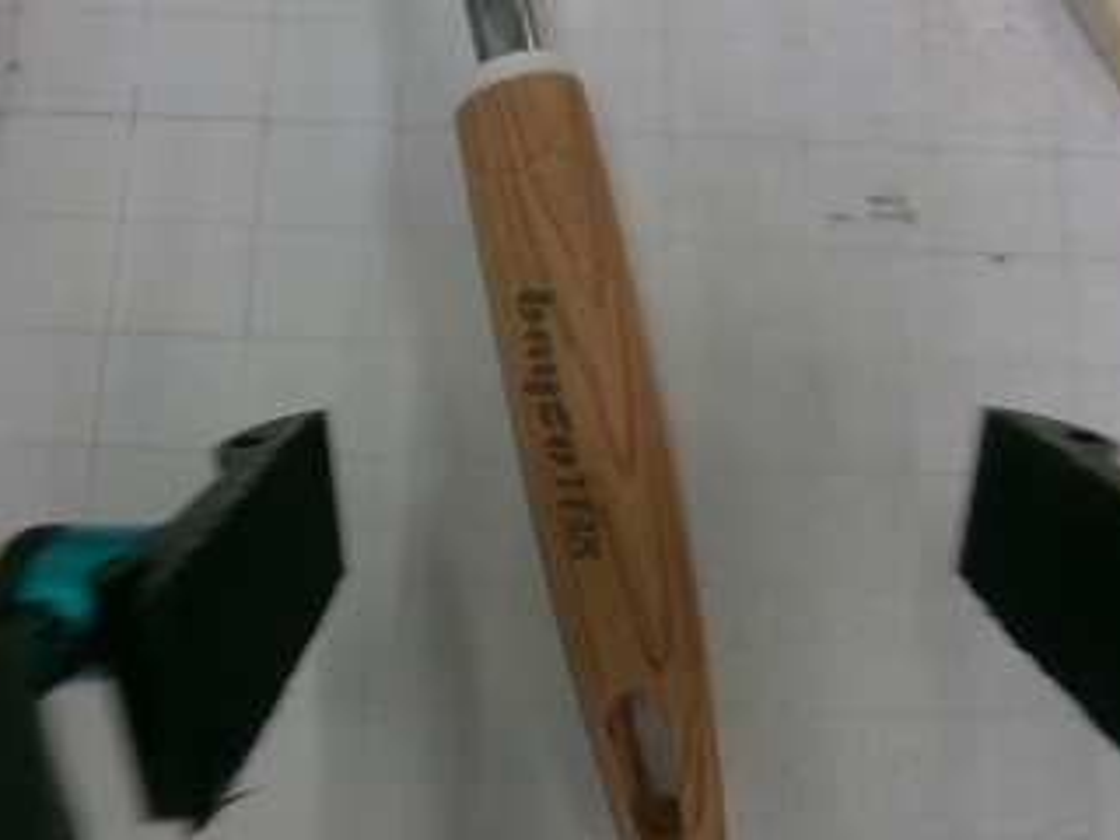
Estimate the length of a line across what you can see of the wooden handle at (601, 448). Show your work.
True size ≈ 2.2 cm
Endpoints: (520, 465), (667, 435)
Size in the image = √((667 − 520)² + (465 − 435)²) = 150 px
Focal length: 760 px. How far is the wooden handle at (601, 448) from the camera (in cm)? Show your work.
Depth = focal length × true size / size in the image = 760 × 2.2 / 150 = 11.1 cm
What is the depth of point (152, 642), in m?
0.060
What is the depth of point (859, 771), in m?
0.123
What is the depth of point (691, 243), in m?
0.133
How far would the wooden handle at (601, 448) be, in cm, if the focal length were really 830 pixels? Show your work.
Depth = focal length × true size / size in the image = 830 × 2.2 / 150 = 12.2 cm
